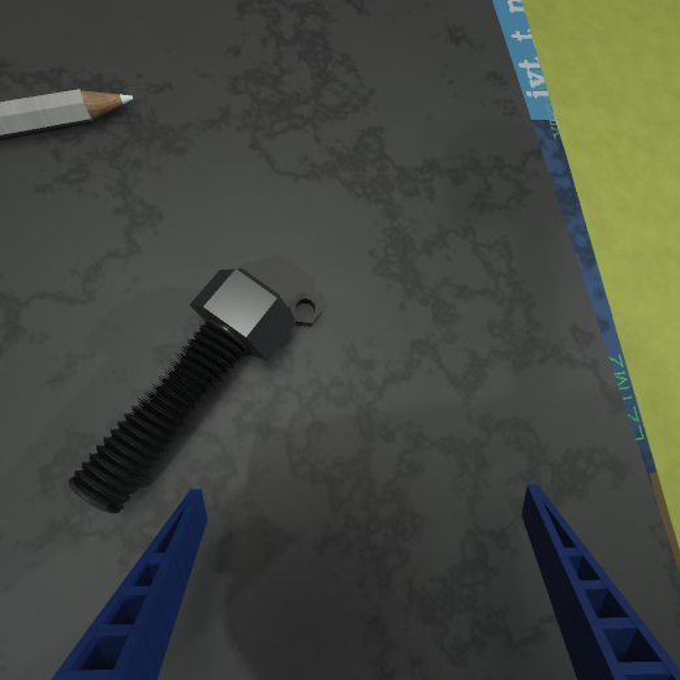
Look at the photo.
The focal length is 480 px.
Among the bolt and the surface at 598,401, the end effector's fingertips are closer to the bolt.
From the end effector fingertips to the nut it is 6.9 cm.
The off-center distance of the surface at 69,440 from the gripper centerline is 8.5 cm left.
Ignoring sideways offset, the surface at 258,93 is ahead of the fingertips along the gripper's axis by 11.6 cm.
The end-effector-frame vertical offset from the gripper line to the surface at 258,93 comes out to 8.8 cm up.
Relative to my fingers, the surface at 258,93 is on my left.
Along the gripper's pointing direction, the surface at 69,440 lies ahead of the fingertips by 2.4 cm.
